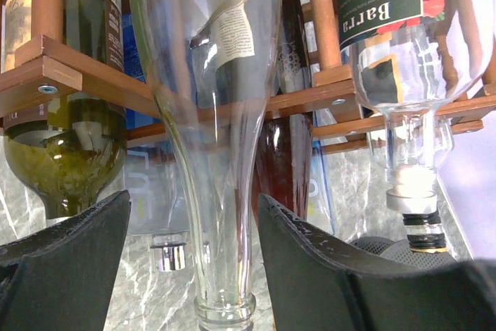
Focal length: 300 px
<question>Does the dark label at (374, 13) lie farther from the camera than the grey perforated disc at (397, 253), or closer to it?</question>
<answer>Closer</answer>
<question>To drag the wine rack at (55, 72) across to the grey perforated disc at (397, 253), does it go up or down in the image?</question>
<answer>Down</answer>
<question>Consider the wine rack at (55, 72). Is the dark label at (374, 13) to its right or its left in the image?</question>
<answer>Right</answer>
